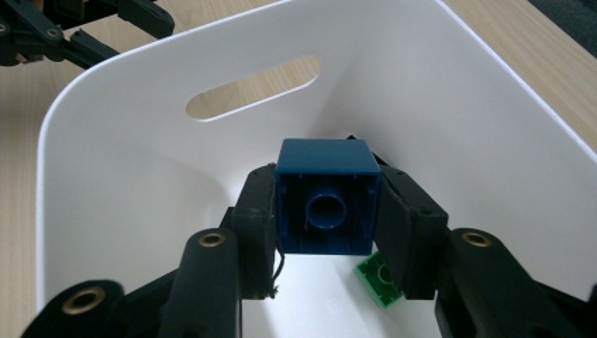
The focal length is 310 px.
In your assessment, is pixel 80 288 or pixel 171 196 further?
pixel 171 196

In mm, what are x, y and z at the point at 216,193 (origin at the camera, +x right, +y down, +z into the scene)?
(-65, 19, 246)

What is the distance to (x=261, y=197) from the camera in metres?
0.081

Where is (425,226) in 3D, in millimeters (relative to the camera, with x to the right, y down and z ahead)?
(30, 13, 72)

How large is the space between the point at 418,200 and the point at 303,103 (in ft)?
0.465

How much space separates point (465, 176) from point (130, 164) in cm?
18.3

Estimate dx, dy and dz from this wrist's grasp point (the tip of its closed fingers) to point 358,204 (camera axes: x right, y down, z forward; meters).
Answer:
(0.011, 0.003, -0.012)

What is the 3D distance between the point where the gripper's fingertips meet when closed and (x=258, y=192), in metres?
0.034

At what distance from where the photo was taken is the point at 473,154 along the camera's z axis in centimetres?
15.4

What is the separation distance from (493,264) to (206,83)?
0.146m

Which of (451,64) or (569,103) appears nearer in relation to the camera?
(451,64)

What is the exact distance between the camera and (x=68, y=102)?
0.408ft

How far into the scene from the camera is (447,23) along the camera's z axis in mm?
135

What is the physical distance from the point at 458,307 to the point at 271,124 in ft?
0.553

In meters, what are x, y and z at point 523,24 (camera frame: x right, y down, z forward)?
(0.241, -0.155, 0.324)

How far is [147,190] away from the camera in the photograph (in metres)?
0.177

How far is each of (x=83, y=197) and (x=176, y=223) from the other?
0.276ft

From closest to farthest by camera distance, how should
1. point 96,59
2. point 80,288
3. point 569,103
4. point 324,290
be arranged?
point 80,288, point 96,59, point 324,290, point 569,103

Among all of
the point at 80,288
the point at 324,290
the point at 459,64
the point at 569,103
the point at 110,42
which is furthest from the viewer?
the point at 110,42

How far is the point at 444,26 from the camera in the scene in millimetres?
137

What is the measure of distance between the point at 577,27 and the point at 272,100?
153.2cm

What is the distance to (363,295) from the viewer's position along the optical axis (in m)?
0.218

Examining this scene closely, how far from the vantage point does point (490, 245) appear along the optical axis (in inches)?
2.59

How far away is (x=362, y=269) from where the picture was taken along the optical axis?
202 mm

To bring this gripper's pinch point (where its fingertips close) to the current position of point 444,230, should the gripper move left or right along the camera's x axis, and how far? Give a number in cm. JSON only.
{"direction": "right", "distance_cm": 2.6}

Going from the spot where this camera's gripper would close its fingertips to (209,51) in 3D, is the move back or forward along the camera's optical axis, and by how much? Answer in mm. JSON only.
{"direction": "forward", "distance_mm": 32}

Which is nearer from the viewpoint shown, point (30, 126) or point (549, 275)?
point (549, 275)
